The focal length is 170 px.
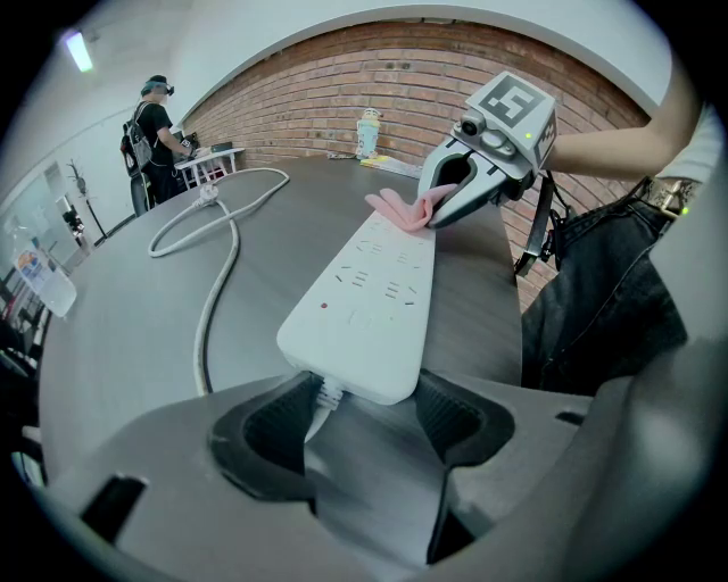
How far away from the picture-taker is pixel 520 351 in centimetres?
13.3

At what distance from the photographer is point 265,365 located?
0.107 meters

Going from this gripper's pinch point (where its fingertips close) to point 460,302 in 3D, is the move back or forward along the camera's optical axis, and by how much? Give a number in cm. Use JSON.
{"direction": "forward", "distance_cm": 5.7}

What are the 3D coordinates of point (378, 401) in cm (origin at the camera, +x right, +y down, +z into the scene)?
(0.8, 6.9, 9.4)

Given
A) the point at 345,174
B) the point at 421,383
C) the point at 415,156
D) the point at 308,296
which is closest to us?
the point at 421,383

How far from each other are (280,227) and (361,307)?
192 mm

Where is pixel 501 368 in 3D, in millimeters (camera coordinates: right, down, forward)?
(121, 71, 121)

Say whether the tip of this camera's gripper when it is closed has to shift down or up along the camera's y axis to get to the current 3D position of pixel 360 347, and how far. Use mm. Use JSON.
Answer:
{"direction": "up", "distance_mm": 21}

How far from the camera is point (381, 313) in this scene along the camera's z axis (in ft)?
0.341

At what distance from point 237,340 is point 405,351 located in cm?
12.5

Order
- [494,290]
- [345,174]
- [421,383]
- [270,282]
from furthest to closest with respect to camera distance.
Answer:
[345,174]
[494,290]
[270,282]
[421,383]

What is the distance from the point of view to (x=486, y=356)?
12.9 cm

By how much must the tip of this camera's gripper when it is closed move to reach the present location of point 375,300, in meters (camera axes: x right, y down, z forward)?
(0.000, -0.046, 0.003)

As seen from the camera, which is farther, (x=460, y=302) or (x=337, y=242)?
(x=337, y=242)

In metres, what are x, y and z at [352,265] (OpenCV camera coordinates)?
(-0.010, -0.019, 0.140)

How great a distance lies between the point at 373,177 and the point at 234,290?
472 mm

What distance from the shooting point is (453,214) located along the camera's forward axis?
17.0 cm

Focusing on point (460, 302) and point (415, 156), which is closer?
point (460, 302)

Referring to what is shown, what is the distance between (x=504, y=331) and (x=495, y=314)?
2.2 centimetres

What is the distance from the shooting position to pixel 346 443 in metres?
0.082

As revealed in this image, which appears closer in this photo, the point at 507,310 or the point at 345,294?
the point at 345,294

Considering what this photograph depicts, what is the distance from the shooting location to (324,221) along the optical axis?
24.3cm

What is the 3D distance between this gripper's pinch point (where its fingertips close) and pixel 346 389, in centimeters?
2.6

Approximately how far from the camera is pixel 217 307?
0.424 ft

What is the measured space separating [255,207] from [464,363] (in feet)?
1.225

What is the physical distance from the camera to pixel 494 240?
28.3 centimetres
